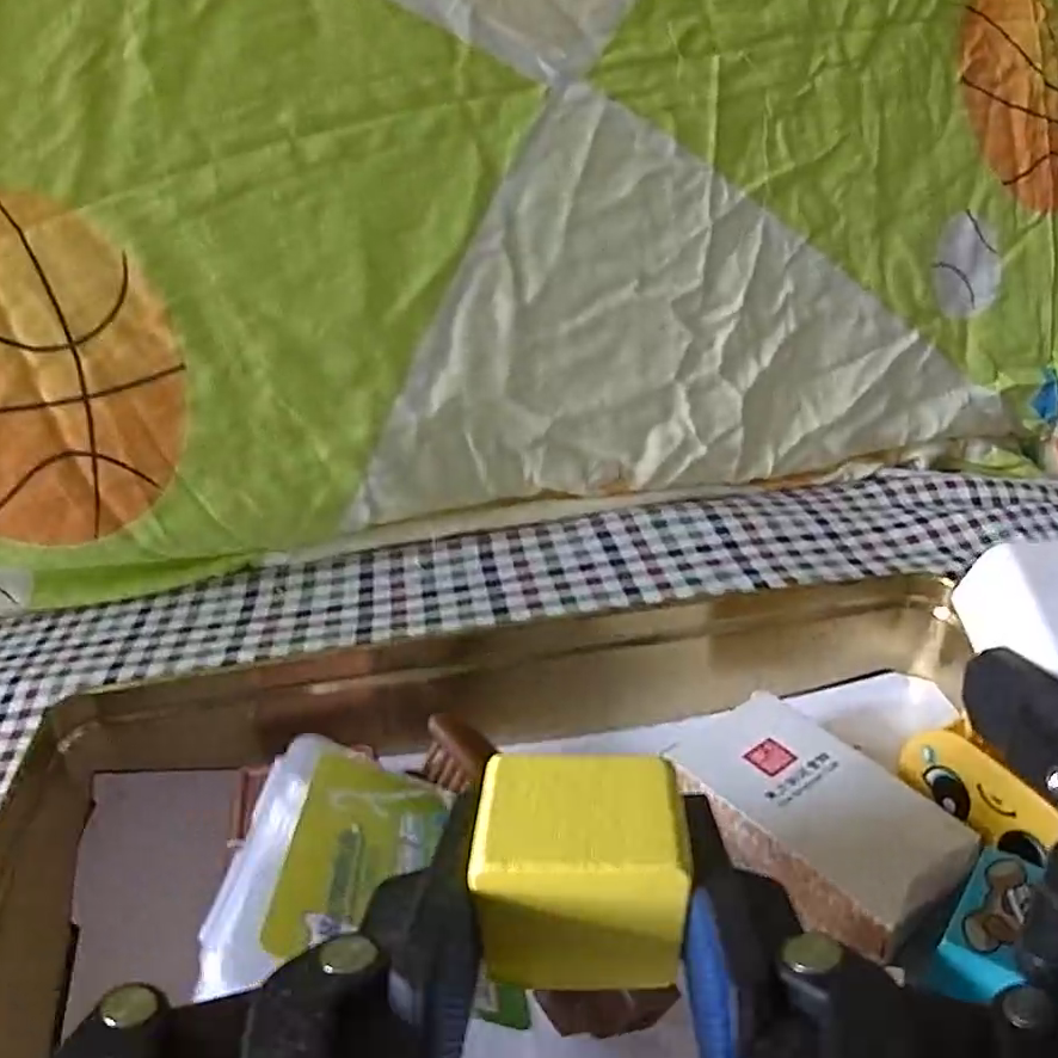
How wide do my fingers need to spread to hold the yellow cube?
2.9 cm.

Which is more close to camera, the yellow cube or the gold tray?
The yellow cube.

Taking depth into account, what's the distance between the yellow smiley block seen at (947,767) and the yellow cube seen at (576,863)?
11.8 cm.

